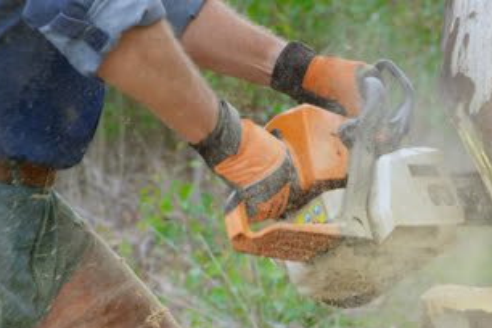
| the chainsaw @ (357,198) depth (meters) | 1.744 |
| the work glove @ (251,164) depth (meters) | 1.683 |
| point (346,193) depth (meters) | 1.750 |
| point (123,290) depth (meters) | 1.804 |
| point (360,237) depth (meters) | 1.734 |
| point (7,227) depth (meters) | 1.637 |
